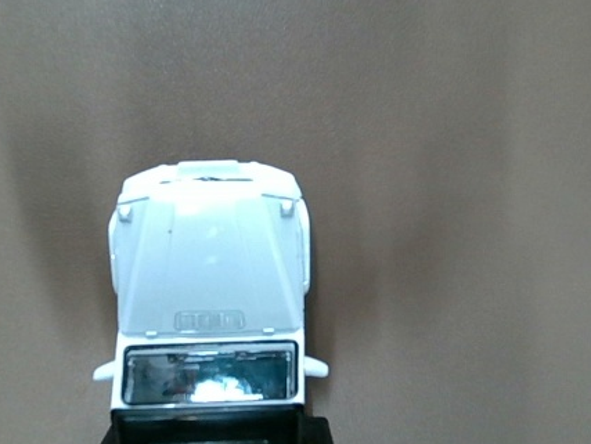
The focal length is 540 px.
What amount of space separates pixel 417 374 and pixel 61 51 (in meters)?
0.142

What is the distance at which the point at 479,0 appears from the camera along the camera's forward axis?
15.2 cm

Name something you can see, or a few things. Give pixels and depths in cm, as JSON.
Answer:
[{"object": "jeep", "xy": [211, 281], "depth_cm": 12.3}]

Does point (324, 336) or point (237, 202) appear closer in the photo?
point (237, 202)

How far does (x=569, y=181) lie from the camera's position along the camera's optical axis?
0.164 metres

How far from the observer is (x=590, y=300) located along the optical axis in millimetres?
171

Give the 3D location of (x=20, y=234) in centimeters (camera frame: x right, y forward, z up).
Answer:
(-8.0, 15.1, -0.4)

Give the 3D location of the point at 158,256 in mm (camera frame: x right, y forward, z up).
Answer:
(-32, 122, -8)

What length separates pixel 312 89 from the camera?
0.497 ft

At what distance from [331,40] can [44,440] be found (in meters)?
0.150

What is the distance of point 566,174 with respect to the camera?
16.3cm

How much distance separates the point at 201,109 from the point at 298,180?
0.111 ft

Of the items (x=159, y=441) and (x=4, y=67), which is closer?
(x=159, y=441)

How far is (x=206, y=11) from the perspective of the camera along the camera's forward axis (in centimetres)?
14.5

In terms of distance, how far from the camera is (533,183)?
0.534 ft

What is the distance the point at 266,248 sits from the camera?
126mm

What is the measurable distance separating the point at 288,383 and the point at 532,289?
0.090 m
